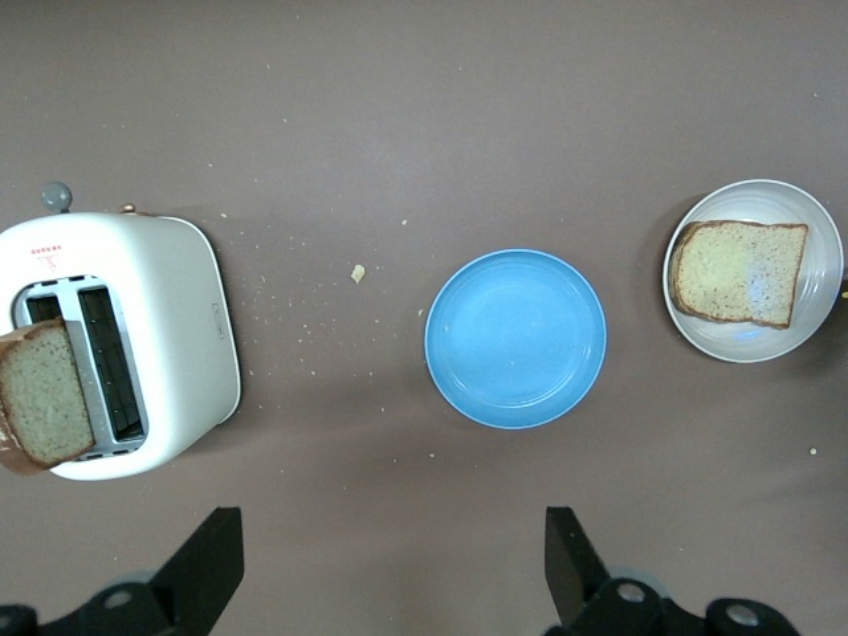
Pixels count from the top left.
Q1. which is smaller irl, the blue plate at pixel (517, 327) or the bread slice at pixel (734, 268)
A1. the bread slice

Q2. Would a person carrying the blue plate at pixel (517, 327) over to the toaster at pixel (130, 278) have to move it toward the right or the left side of the photo?
A2. left

Q3. In this photo, with respect to the toaster at pixel (130, 278), does the bread slice at pixel (734, 268) appear left or right?
A3. right

